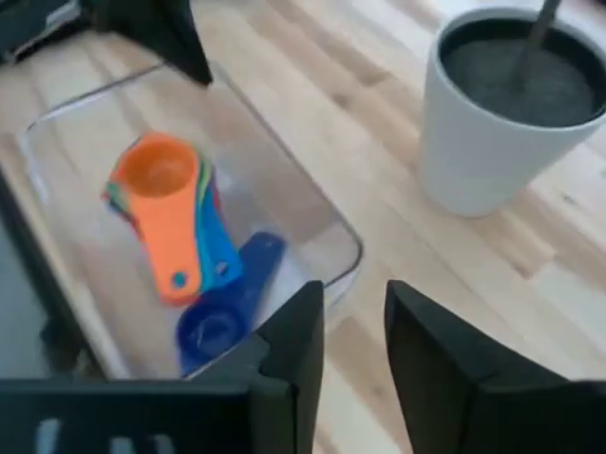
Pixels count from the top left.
* **camera range to the surface at (293, 172):** 40.8 centimetres.
* **farther one between the surface at (588, 80) and the surface at (5, 42):** The surface at (588, 80).
* **distance camera to the surface at (558, 371):** 31.0 centimetres.
* **true distance the surface at (588, 80) to the surface at (558, 371):** 22.2 centimetres.
* **closer to camera (the surface at (520, 246) vs the surface at (394, 107)):** The surface at (520, 246).
* **measured depth of the surface at (563, 54):** 30.7 centimetres.
